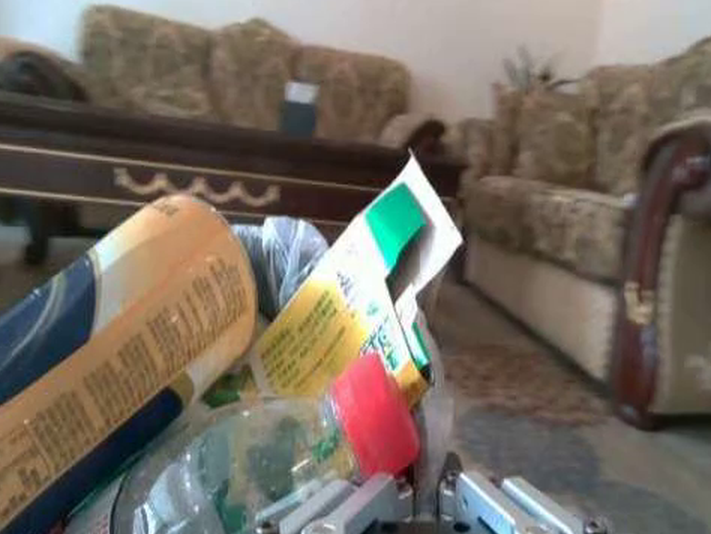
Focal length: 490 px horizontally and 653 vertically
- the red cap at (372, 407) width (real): 0.8 inches.
